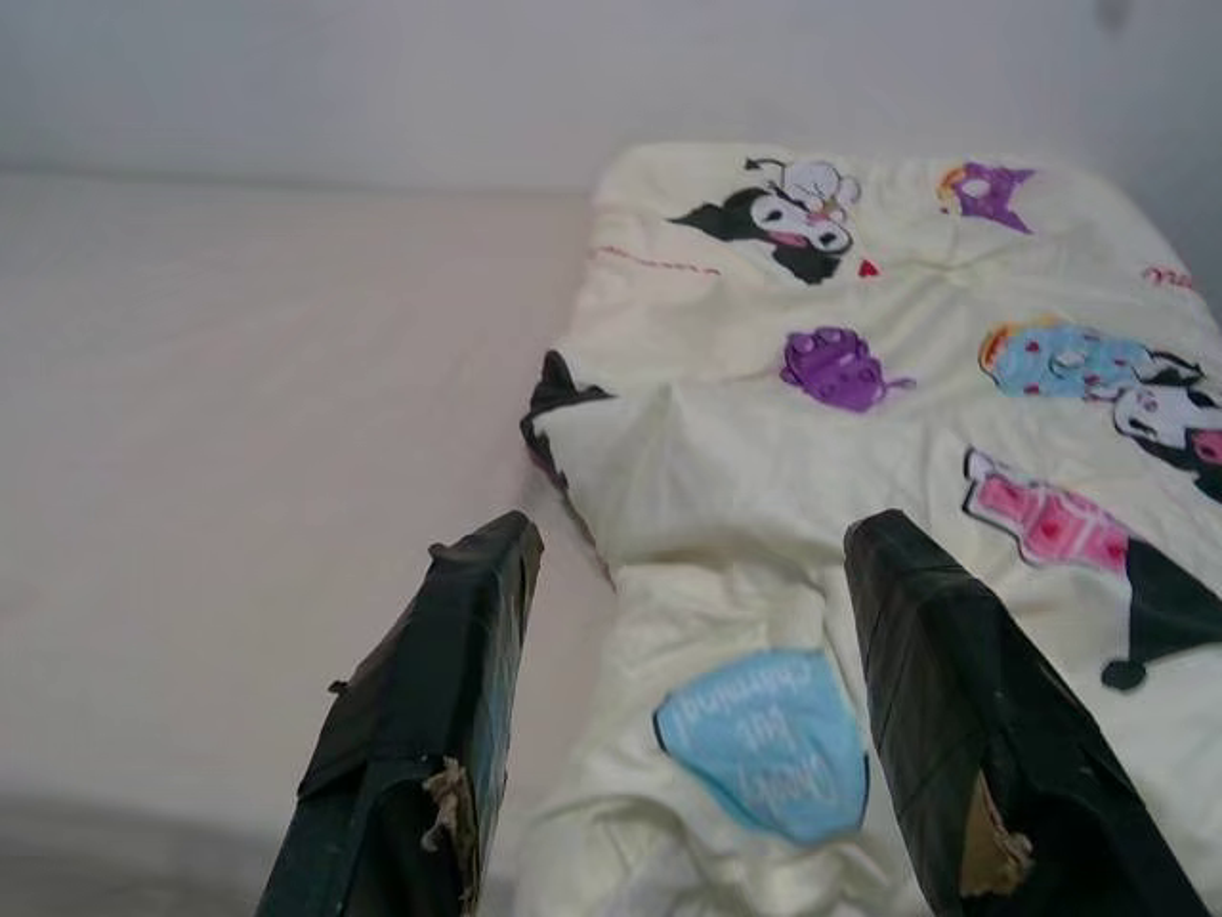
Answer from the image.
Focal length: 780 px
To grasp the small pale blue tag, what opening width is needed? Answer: 6 cm
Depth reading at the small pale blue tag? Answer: 31 cm
